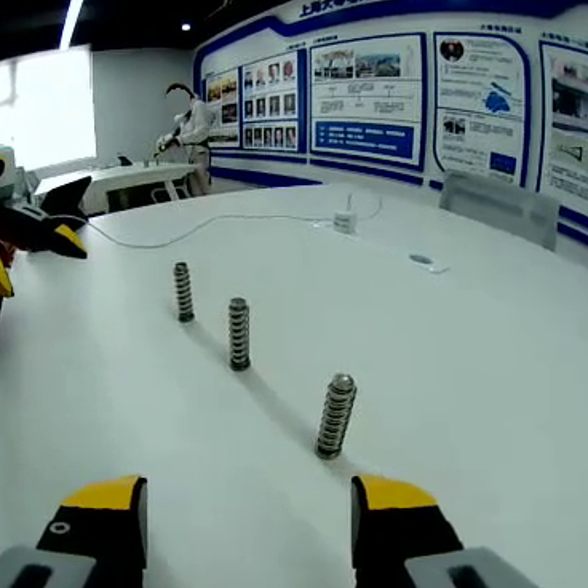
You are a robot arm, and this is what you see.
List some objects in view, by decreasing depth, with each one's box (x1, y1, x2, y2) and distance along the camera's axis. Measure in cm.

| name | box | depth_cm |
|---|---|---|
| blue white poster | [206, 69, 240, 149] | 357.5 |
| blue white poster | [241, 51, 300, 153] | 287.6 |
| blue white poster | [310, 34, 423, 168] | 205.2 |
| white table | [37, 161, 195, 214] | 203.0 |
| gray mesh chair | [439, 173, 559, 251] | 79.2 |
| metal spring | [174, 262, 195, 323] | 30.7 |
| metal spring | [228, 297, 251, 371] | 24.1 |
| metal spring | [315, 374, 356, 459] | 16.6 |

